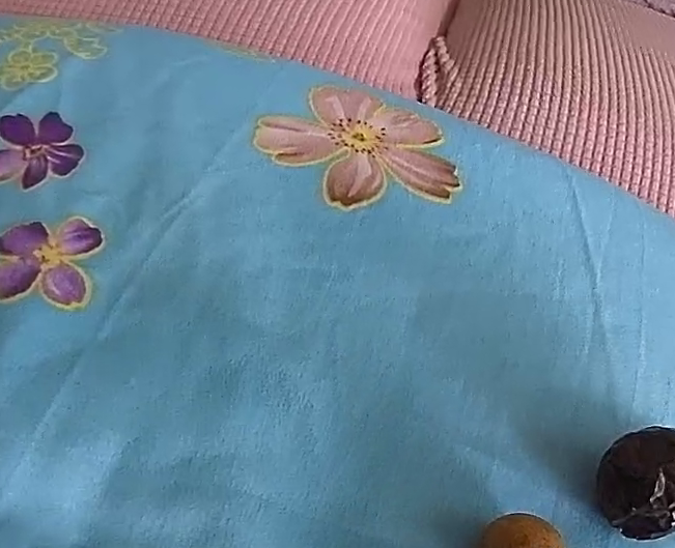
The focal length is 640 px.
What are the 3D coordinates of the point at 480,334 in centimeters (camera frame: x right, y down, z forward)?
(5.0, 2.0, 21.8)

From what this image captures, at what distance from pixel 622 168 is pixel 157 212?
0.889 feet

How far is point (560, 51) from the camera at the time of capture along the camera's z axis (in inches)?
16.81

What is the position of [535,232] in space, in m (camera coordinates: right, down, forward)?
(0.084, -0.019, 0.260)

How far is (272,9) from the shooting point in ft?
1.269

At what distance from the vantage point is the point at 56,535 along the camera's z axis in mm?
141

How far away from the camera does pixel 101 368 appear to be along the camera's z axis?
177mm

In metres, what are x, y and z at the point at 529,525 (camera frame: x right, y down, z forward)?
(0.054, 0.066, 0.157)

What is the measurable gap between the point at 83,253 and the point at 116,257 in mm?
12

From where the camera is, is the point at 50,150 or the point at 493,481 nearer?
the point at 493,481

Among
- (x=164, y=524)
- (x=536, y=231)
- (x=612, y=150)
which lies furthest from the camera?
(x=612, y=150)

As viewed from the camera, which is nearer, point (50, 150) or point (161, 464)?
point (161, 464)

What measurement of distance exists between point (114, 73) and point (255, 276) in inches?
5.37

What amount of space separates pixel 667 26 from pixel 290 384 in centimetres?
55.9

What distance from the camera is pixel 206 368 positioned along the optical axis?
0.185 meters

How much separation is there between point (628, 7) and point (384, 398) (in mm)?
542

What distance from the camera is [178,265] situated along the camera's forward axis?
0.683ft

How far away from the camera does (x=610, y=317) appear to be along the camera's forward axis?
0.782 feet

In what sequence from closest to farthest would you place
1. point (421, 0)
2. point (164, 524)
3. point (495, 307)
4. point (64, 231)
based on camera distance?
point (164, 524) → point (64, 231) → point (495, 307) → point (421, 0)

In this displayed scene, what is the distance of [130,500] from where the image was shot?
153 millimetres

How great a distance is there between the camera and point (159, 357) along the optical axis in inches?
7.22

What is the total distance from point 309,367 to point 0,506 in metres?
0.100

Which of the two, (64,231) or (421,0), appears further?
(421,0)
